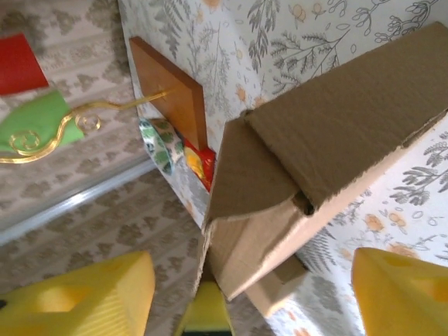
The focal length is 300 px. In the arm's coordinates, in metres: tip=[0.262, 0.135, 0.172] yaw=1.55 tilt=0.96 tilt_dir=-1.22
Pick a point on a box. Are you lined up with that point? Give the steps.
Box: at (348, 111)
Where the gripper would land, going straight down: (300, 230)
Offset right in the image ≈ -0.017 m (measured parallel to the ground, though from here the point appears right of the landing spot)
Offset up in the image ≈ 0.022 m
Image right, in the arm's axes = (cos(yaw), sin(yaw)) = (cos(1.55), sin(1.55)) = (0.021, 1.000)
Image up, in the arm's axes = (-sin(yaw), cos(yaw)) = (-1.000, 0.021)
Move = offset right × image right + offset up × image up = -0.017 × (0.021, 1.000) + 0.022 × (-1.000, 0.021) = (-0.022, -0.017) m
New position = tip + move = (0.262, 0.135) + (-0.022, -0.017) = (0.240, 0.118) m
Length of the move = √((-0.022)² + (-0.017)²) = 0.028 m
Lined up (within 0.02 m)? 0.028 ≥ 0.02, so no
